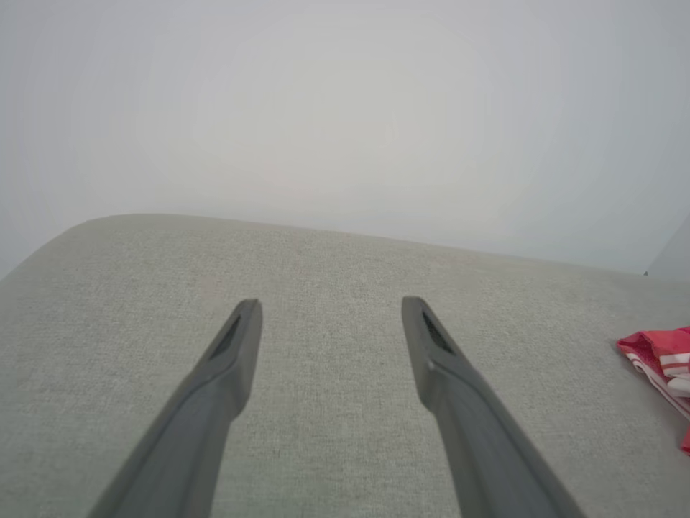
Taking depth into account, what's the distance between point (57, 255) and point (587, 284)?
approx. 53.5 cm
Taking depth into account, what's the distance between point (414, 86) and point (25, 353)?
approx. 51.5 cm
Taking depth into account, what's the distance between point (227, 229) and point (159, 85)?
approx. 25.7 cm
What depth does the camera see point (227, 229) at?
approx. 39.2 cm
